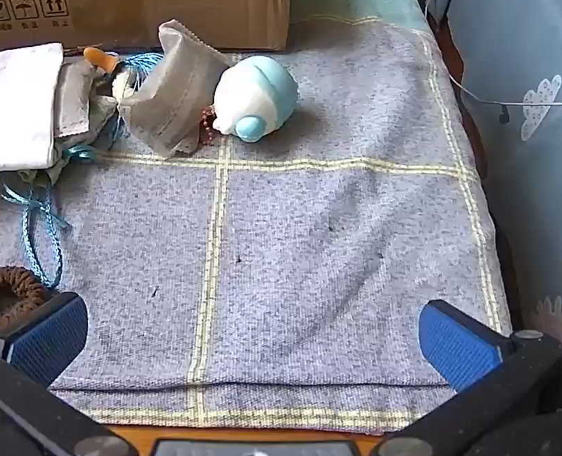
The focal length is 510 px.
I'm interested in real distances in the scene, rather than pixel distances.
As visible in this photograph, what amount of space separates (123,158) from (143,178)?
2.0 cm

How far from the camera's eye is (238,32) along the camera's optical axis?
338 millimetres

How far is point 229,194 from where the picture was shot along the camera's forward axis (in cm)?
28.8

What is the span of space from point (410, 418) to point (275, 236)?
0.116 m

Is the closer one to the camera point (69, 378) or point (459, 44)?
point (69, 378)

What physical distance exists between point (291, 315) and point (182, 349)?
5.3 centimetres

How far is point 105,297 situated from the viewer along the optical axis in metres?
0.245

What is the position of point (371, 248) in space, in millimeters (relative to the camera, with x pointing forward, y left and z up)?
(268, -47, -11)

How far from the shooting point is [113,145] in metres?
0.301

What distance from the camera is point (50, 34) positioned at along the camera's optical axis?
33.2 cm

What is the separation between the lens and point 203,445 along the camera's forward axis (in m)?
0.059

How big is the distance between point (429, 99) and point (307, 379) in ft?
0.711

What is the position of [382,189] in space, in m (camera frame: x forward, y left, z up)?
(0.297, -0.059, 0.022)

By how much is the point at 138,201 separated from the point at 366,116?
155 mm

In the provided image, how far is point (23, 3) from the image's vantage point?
30.7 centimetres

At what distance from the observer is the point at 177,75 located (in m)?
0.284

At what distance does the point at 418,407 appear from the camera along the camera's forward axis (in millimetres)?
220

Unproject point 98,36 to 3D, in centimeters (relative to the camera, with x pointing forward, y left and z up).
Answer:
(33.6, 13.1, 13.6)

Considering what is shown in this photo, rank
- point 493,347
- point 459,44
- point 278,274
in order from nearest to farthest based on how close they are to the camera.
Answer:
point 493,347 < point 278,274 < point 459,44

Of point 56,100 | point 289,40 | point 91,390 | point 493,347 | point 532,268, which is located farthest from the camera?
point 532,268

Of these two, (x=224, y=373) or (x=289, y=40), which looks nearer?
(x=224, y=373)

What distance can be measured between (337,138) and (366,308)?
0.116 meters

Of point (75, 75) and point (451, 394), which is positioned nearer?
point (451, 394)
